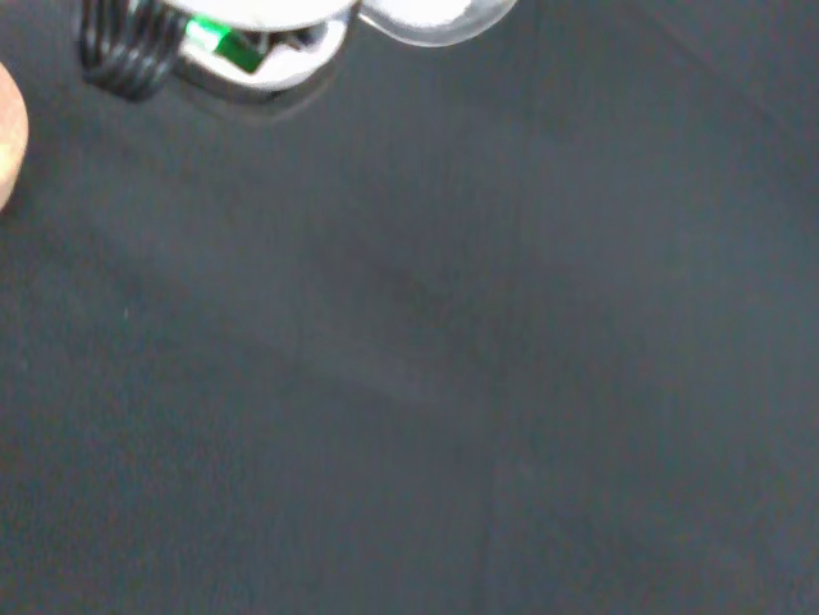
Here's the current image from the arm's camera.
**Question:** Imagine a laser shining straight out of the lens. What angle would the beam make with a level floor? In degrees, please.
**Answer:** 49

